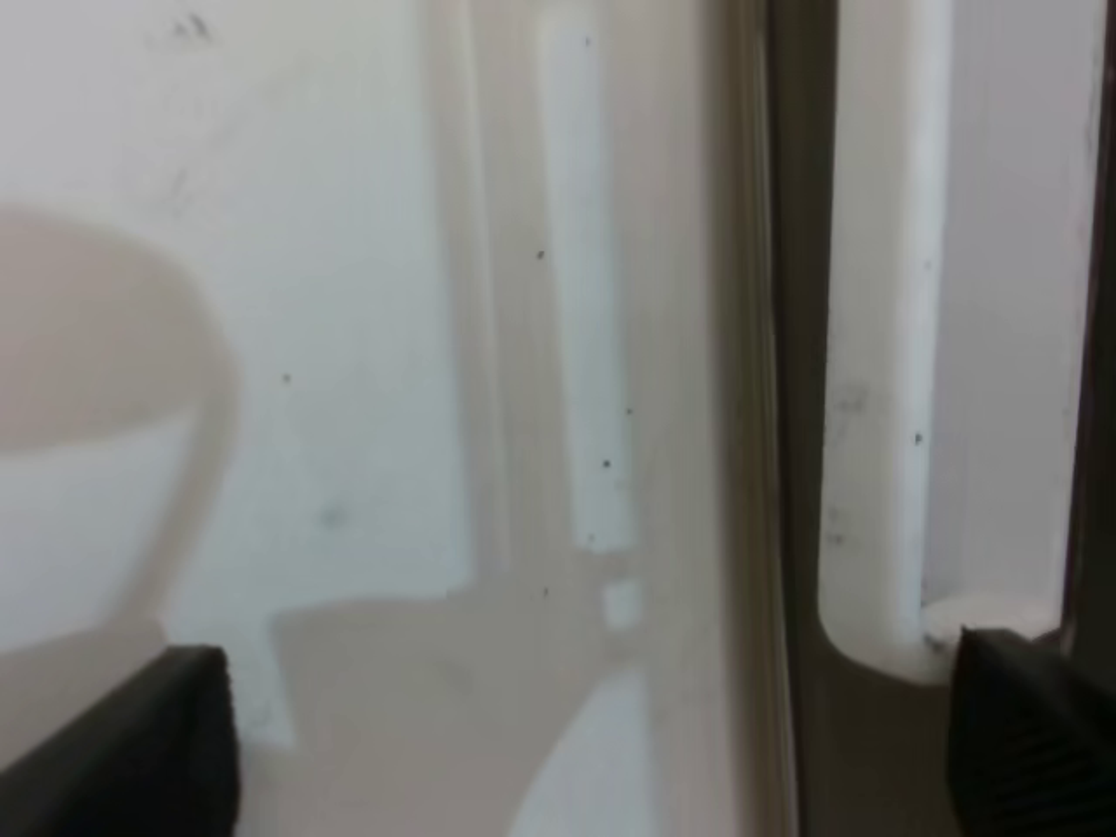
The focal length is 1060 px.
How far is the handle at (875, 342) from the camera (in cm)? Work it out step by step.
Real span ≈ 1.2 cm
Edges: (827, 342), (935, 342)
Span in the image = 935 - 827 = 108 px
Depth = focal length · real span / span in the image = 1060 · 1.2 / 108 = 11.8 cm
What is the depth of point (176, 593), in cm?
13.6
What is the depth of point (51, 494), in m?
0.126
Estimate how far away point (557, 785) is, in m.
0.176
